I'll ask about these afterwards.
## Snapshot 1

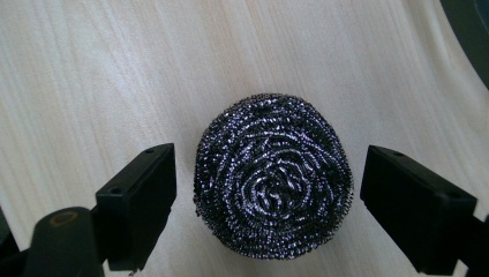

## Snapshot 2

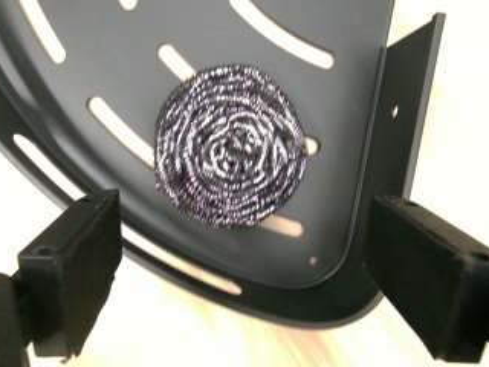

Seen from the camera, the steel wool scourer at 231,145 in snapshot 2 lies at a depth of 12.0cm.
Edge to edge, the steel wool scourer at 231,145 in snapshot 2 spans 5.6cm.
